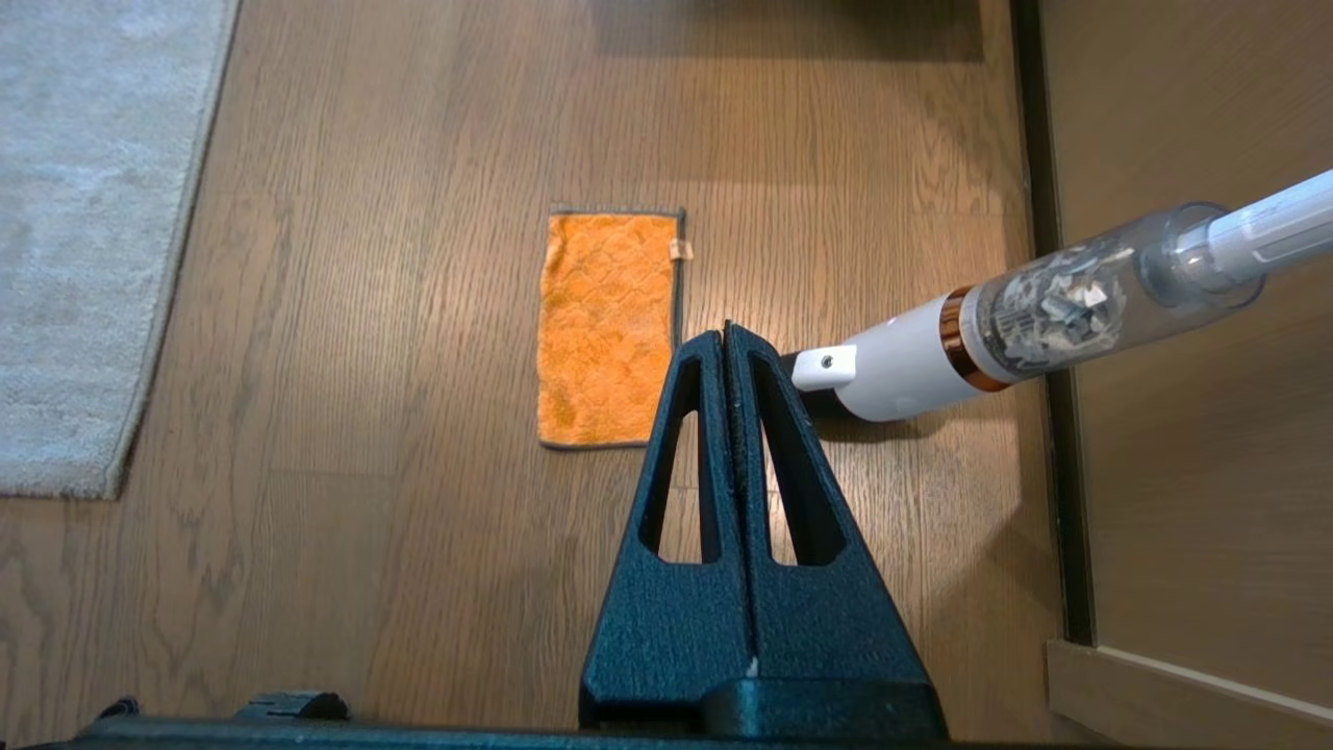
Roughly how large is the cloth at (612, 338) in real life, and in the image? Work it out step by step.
Physical size ≈ 24.6 cm
Endpoints: (606, 447), (619, 213)
Size in the image = √((619 - 606)² + (447 - 213)²) = 234 px
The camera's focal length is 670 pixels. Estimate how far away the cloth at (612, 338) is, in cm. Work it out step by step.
Depth = focal length · physical size / size in the image = 670 · 24.6 / 234 = 70.4 cm
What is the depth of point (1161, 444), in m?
0.493
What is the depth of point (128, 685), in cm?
61.5
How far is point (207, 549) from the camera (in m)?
0.642
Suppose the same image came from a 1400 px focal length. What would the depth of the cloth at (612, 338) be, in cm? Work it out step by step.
Depth = focal length · physical size / size in the image = 1400 · 24.6 / 234 = 147.2 cm
